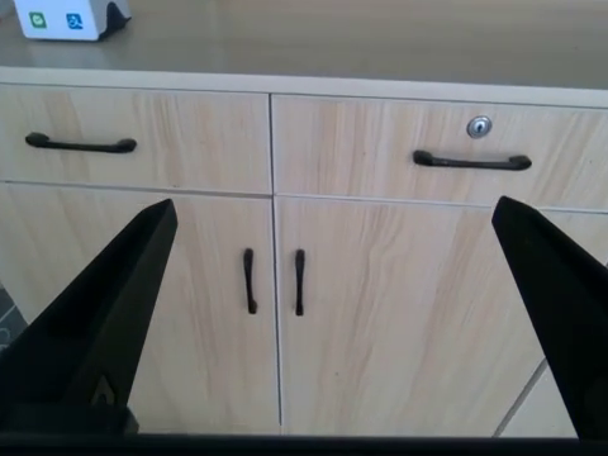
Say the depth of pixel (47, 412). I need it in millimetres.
60 mm
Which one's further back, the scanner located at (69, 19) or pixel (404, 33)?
pixel (404, 33)
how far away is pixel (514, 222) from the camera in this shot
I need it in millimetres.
112 mm
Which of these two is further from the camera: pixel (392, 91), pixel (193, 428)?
pixel (193, 428)
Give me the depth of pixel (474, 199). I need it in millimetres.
511 mm
